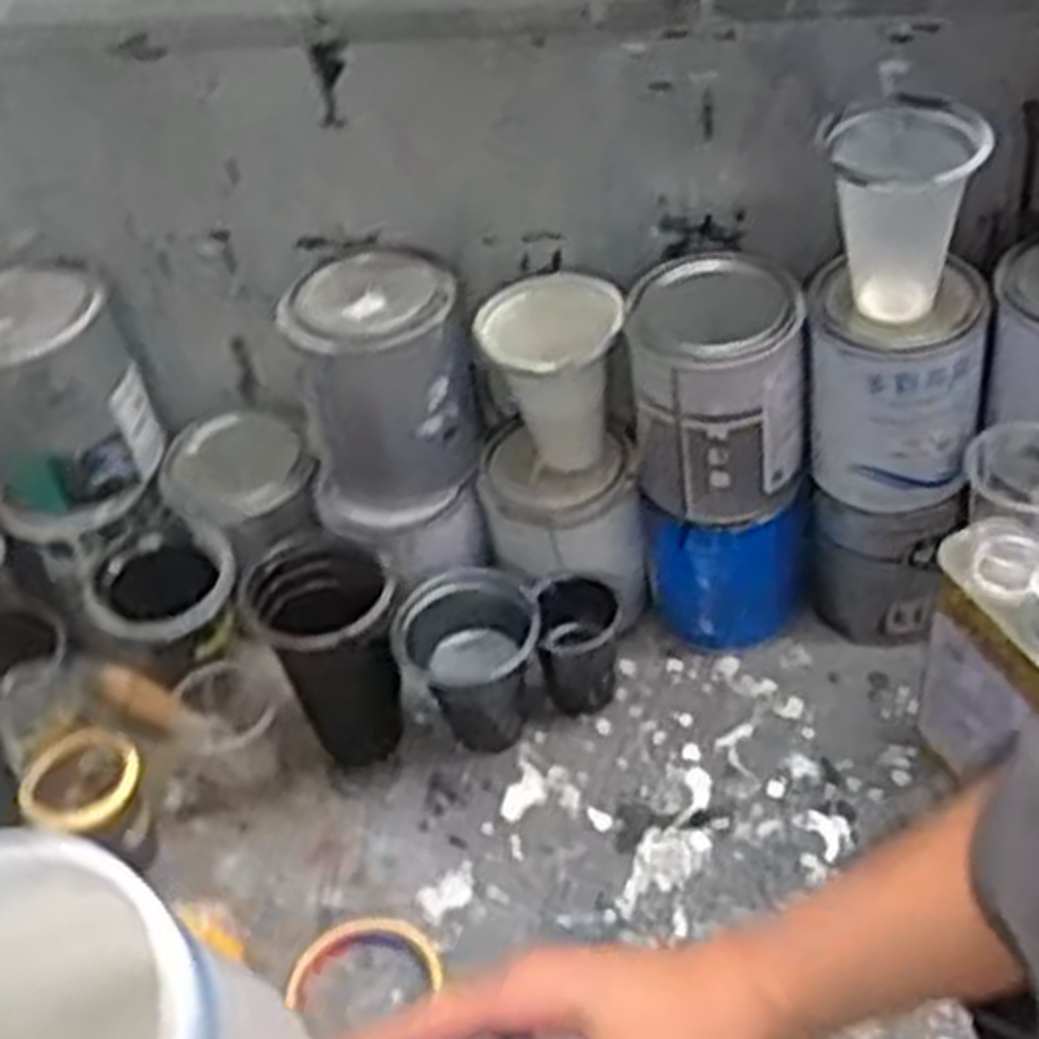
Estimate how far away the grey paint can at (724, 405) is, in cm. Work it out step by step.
Endpoints: (714, 252), (714, 525)
Actual span ≈ 17.3 cm
Span in pixels = 525 − 252 = 273 px
Focal length ≈ 1490 px
Depth = focal length × actual span ÷ span in pixels = 1490 × 17.3 ÷ 273 = 94.4 cm
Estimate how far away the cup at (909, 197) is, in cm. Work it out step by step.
Endpoints: (907, 97), (907, 324)
Actual span ≈ 12.9 cm
Span in pixels = 324 − 97 = 227 px
Depth = focal length × actual span ÷ span in pixels = 1490 × 12.9 ÷ 227 = 84.7 cm
